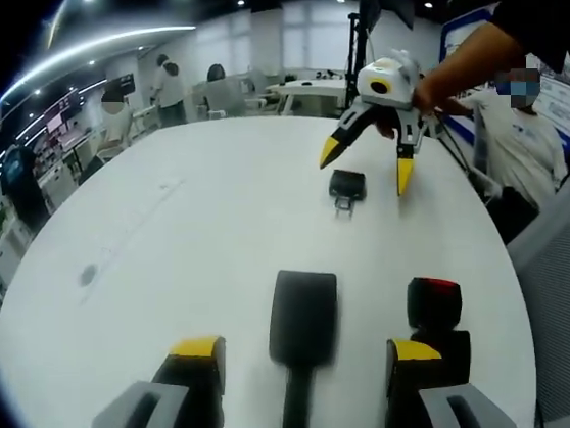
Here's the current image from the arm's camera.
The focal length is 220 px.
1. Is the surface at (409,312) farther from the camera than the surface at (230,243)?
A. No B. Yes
A
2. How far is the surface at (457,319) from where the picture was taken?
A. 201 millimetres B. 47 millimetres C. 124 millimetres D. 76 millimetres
C
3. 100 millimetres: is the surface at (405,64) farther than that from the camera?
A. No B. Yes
B
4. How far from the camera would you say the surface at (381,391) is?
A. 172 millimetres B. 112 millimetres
B
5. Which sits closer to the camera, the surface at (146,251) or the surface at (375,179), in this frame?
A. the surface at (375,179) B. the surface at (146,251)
B
